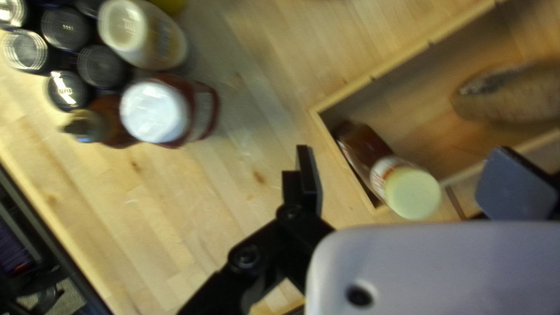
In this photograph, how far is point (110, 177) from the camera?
433 millimetres

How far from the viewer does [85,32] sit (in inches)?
11.69

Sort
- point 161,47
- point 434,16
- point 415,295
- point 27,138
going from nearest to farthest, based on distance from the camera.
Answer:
point 415,295
point 161,47
point 434,16
point 27,138

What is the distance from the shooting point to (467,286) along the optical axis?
0.225 feet

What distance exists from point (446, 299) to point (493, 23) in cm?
43.1

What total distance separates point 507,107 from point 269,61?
26.3 centimetres

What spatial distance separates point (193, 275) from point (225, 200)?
128mm

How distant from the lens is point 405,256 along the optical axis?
0.080 metres

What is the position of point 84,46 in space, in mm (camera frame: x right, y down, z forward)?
(-187, -105, 301)

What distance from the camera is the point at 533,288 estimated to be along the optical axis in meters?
0.066

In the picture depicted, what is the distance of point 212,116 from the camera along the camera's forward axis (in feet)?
1.240

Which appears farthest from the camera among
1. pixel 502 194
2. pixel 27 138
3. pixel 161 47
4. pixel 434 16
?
pixel 27 138

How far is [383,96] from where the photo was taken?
1.296 ft

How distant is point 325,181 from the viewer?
425 mm

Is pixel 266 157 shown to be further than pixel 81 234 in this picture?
No

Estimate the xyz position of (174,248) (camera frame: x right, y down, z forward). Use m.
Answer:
(-0.146, 0.141, 0.449)

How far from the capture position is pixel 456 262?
76mm

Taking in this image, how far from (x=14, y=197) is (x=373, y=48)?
21.31 inches

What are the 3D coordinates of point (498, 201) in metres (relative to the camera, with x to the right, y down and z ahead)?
(0.105, 0.023, 0.143)

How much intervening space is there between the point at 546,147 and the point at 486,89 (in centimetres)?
17.7

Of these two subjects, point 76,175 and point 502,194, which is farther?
point 76,175

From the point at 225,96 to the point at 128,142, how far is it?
0.471ft
